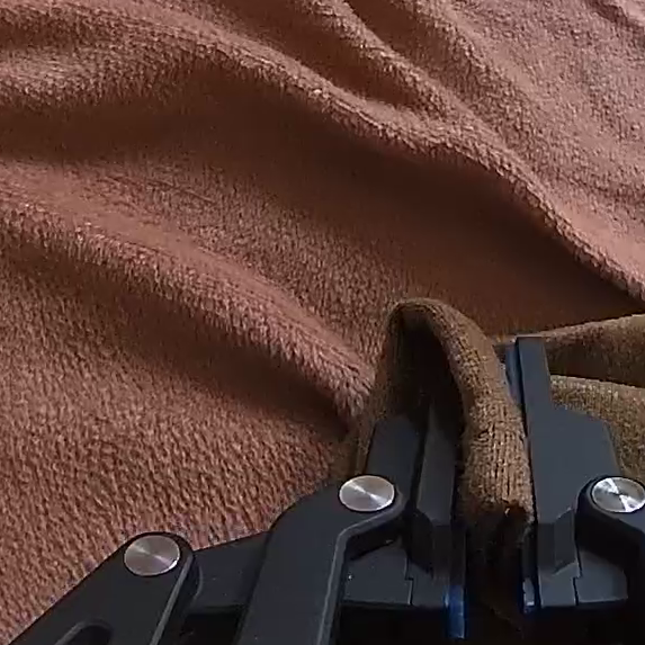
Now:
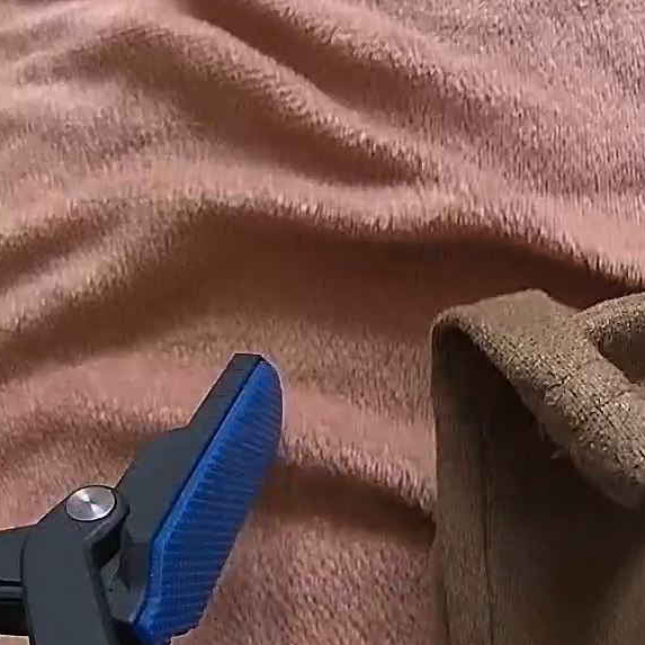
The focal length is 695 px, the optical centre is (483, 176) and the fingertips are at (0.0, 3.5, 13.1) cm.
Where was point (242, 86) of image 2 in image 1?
out of view
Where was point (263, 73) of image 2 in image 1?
out of view
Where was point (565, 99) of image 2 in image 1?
[547, 98]
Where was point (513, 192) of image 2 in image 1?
[504, 149]
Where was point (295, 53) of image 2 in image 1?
out of view
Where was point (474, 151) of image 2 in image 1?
[466, 108]
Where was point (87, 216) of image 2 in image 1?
[69, 20]
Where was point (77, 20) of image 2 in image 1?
out of view
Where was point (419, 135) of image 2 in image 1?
[426, 76]
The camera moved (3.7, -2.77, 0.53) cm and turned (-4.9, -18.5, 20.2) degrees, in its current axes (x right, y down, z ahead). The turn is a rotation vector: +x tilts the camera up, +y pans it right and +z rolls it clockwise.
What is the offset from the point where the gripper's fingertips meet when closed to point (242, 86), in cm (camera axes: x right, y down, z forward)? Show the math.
Same point in image 1: out of view, so can't triangulate
Estimated depth ≈ 14.4 cm
Right of the camera ≈ -5.2 cm
Down from the camera ≈ -2.0 cm
Offset = (right, down, depth) − fingertips = (-5.2, -2.0, 14.4) − (0.0, 3.5, 13.1) = (-5.2, -5.5, 1.3) cm
If I closed now, would that point be between the fingertips? no
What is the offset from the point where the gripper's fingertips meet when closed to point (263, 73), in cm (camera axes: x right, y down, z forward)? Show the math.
Same point in image 1: out of view, so can't triangulate
Estimated depth ≈ 14.3 cm
Right of the camera ≈ -4.7 cm
Down from the camera ≈ -2.2 cm
Offset = (right, down, depth) − fingertips = (-4.7, -2.2, 14.3) − (0.0, 3.5, 13.1) = (-4.7, -5.7, 1.2) cm
If I closed now, would that point be between the fingertips? no
